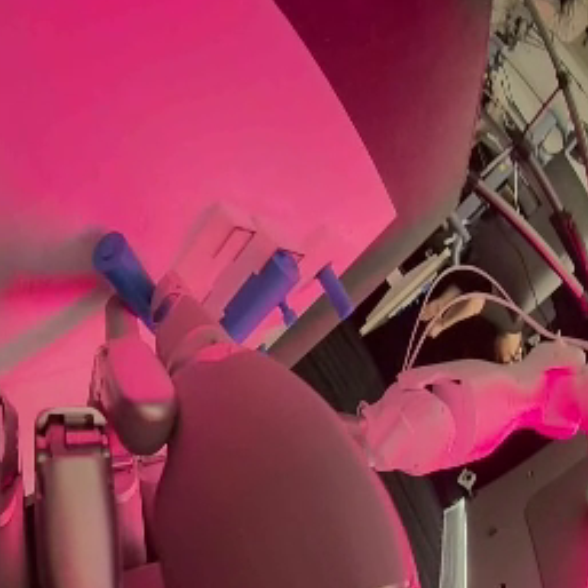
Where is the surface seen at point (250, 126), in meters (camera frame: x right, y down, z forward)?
(-0.015, -0.055, 0.123)

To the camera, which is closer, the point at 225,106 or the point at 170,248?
the point at 225,106

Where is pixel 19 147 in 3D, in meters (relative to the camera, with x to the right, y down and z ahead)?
(-0.068, -0.037, 0.058)

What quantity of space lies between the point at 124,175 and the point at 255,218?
0.08 metres

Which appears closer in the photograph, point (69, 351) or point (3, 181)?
point (3, 181)

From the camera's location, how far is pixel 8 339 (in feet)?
0.29

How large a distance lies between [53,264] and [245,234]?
0.288 ft

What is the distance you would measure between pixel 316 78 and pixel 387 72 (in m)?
0.06

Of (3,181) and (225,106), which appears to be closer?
(3,181)

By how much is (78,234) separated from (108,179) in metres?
0.02

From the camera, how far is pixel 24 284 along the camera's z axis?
0.08 m

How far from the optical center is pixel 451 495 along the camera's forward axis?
2678 millimetres

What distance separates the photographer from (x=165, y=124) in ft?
0.30

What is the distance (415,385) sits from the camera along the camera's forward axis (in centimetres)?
42.5

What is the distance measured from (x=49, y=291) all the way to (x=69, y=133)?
0.182 ft

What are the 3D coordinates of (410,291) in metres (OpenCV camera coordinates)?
(0.645, -0.029, 1.707)

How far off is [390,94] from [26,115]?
0.19 m

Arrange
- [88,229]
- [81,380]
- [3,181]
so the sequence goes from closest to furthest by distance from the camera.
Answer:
1. [3,181]
2. [88,229]
3. [81,380]

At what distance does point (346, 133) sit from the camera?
0.583 feet

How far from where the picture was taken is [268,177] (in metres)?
0.15

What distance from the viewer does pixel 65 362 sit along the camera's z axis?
12.8cm

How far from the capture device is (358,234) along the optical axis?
32.4cm

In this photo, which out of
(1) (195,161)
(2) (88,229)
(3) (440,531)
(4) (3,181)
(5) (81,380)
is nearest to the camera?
(4) (3,181)
